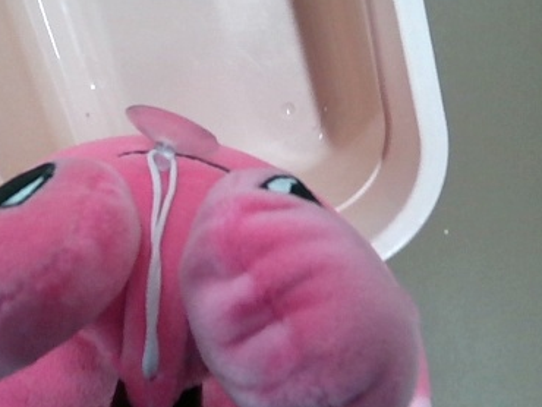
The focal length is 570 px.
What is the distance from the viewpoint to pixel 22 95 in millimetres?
345

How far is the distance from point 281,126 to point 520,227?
0.184m

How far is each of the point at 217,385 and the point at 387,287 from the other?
43 millimetres

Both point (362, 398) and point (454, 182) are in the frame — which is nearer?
point (362, 398)

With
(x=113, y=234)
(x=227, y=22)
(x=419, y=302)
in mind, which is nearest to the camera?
(x=113, y=234)

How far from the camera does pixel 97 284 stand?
0.394ft

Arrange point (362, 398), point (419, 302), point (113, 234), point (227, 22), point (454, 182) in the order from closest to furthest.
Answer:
point (362, 398), point (113, 234), point (227, 22), point (454, 182), point (419, 302)

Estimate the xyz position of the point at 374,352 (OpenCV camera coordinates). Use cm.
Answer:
(1.8, 2.7, 10.6)

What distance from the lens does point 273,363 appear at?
0.104 meters

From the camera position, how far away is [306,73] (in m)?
0.369

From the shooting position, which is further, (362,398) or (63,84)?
(63,84)

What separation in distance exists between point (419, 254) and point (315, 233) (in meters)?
0.317

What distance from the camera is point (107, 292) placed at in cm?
12.4

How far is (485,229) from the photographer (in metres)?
0.418

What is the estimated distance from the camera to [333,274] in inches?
4.48

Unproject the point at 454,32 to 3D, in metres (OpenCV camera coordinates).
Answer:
(0.117, -0.110, 0.377)

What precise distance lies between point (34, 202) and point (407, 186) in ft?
0.587

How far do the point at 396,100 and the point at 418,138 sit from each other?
0.021m

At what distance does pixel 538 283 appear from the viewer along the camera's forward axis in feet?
1.417

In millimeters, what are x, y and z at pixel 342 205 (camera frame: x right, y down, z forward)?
(36, 1, 298)

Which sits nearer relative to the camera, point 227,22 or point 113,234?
point 113,234

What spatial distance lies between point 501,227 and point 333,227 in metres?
0.328

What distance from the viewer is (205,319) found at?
0.113 m
